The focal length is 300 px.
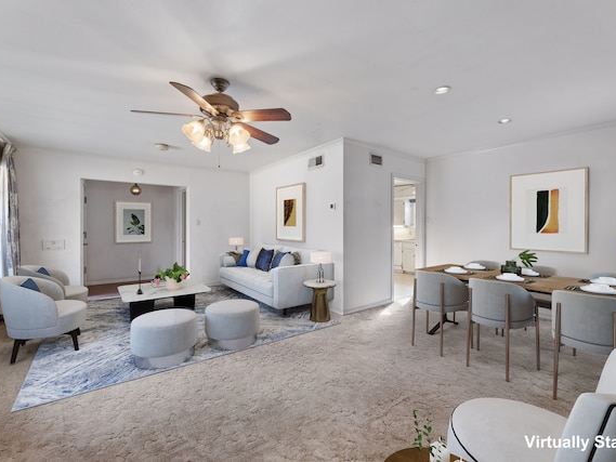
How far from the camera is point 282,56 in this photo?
2322 millimetres

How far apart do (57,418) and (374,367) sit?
2511 mm

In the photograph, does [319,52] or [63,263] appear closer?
[319,52]

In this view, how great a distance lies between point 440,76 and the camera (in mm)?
2600

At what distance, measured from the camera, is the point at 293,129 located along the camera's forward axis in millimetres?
4061

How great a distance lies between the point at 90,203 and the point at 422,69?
7.31 meters

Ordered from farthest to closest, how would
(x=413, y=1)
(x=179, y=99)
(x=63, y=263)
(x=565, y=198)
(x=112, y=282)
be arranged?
(x=112, y=282) → (x=63, y=263) → (x=565, y=198) → (x=179, y=99) → (x=413, y=1)

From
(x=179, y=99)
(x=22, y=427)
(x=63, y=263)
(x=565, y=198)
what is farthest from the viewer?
(x=63, y=263)

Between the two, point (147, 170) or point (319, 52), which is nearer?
point (319, 52)

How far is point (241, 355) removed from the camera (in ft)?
10.4

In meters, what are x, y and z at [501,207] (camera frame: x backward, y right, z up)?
(-4.74, 3.09, 0.38)

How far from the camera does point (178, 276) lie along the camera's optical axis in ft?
14.4

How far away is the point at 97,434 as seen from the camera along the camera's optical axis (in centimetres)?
201

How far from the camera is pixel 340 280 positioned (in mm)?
4587

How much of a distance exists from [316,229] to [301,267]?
2.62 ft

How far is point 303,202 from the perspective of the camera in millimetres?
5328

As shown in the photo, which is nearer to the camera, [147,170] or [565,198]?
[565,198]

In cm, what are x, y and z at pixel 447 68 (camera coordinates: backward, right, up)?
(-247, 116, 134)

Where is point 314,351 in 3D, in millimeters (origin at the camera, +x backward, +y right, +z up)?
(-3284, 74, -1309)

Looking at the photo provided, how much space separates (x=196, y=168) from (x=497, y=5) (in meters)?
5.95

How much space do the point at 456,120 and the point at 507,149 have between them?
1.62m

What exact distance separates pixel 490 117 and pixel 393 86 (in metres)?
1.57

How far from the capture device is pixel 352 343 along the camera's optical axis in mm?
3486
